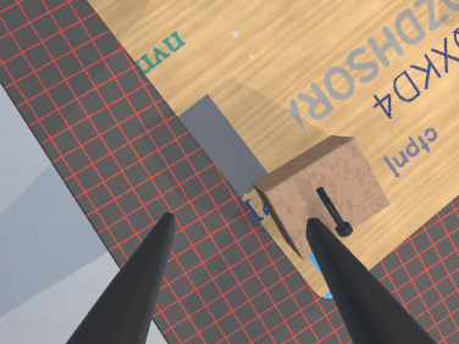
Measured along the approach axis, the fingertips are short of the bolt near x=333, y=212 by 60 mm.
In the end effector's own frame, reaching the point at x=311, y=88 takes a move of 57 mm right, 46 mm up and 117 mm forward.
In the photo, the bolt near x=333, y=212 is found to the right of the gripper.
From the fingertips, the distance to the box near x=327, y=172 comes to 93 mm.
